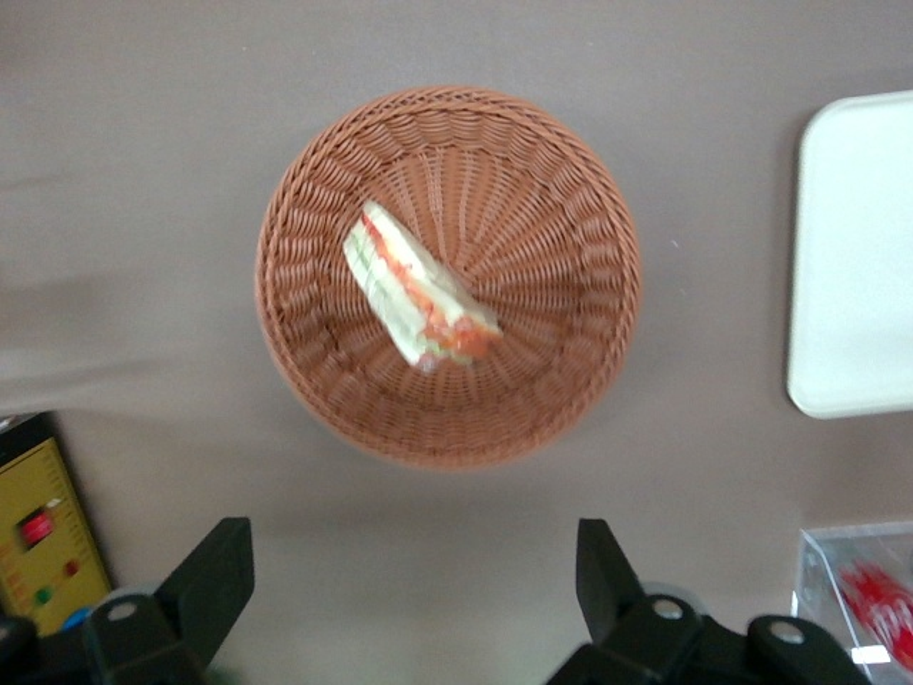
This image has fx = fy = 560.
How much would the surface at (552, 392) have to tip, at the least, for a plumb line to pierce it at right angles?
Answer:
56°
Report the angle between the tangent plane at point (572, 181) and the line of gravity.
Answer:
27°
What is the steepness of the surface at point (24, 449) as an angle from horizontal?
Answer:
89°
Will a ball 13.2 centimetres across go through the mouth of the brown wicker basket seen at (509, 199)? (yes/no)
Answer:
Yes
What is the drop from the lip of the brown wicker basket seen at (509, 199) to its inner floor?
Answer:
4.5 centimetres
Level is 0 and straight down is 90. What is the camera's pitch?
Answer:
75°
